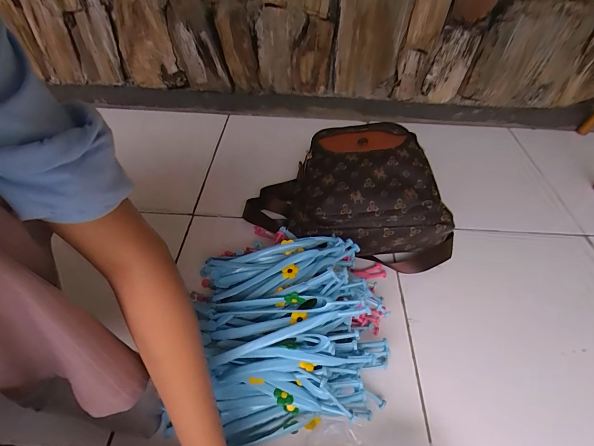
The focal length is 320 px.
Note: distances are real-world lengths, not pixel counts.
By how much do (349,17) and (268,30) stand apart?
0.189 metres

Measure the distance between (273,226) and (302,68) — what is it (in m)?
0.446

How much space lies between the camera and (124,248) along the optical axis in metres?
0.248

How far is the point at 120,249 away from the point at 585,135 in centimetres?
113.3

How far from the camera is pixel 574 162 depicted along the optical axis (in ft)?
2.942

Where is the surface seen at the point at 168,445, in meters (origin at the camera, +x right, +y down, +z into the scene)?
(-0.158, 0.274, 0.392)

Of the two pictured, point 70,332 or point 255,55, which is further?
point 255,55

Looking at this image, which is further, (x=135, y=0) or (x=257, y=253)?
(x=135, y=0)

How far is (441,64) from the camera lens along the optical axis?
0.778 meters

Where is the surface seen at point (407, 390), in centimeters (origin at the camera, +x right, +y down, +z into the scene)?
(15.2, 23.1, 44.0)

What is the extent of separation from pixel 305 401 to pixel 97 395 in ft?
0.680

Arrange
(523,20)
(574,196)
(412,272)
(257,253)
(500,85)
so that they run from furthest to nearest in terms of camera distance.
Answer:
(574,196), (500,85), (523,20), (412,272), (257,253)

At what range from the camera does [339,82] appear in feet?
2.702

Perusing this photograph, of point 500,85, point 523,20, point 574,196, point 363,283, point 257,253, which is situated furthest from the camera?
point 574,196

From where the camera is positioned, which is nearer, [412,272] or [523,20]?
[412,272]

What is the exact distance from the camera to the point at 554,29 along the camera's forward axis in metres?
0.700

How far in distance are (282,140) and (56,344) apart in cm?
77.4

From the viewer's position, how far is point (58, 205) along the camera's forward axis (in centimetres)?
19.3

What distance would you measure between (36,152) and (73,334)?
0.125 m

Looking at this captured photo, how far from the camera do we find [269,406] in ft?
1.234

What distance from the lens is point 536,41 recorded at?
27.98 inches

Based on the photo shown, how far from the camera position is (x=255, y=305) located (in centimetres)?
39.6

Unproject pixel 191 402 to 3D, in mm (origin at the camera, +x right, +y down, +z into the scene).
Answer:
(-91, 155, 275)
